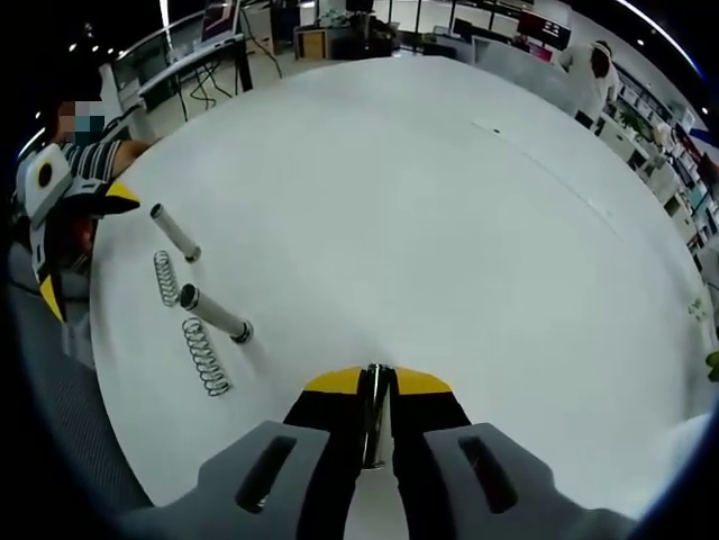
[request] What depth does the camera see the surface at (x=487, y=380) at in m?
[reply] 0.117
[request] Give the depth of the surface at (x=462, y=286) relative to the camera. Measure in m.
[reply] 0.150
[request] The surface at (x=375, y=129) vs the metal pin @ (x=371, y=429): is the first one nearer the camera? Return a boolean.
[reply] False
[request] i need the depth for the surface at (x=339, y=228)
Measure in m.
[reply] 0.174
[request] Say whether the surface at (x=440, y=313) is located less than 0.2 metres from the camera that shot this. Return a boolean.
[reply] True
